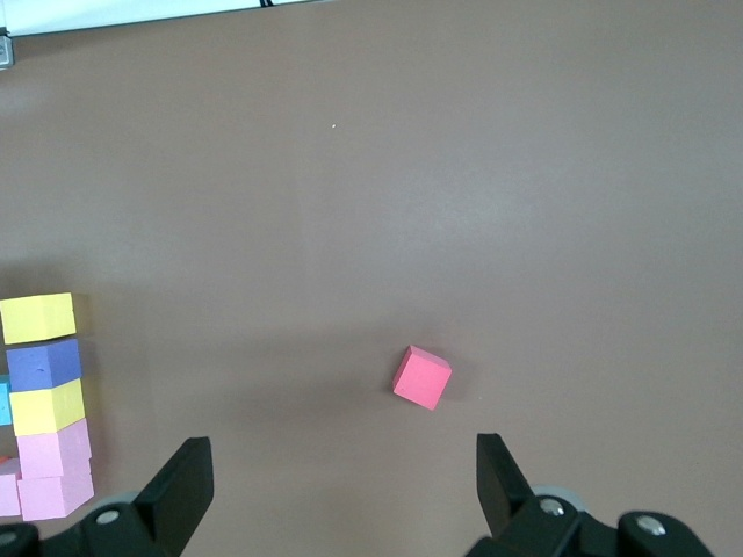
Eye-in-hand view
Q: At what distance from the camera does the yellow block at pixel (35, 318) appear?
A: 61 centimetres.
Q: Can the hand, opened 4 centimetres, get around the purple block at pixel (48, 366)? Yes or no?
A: No.
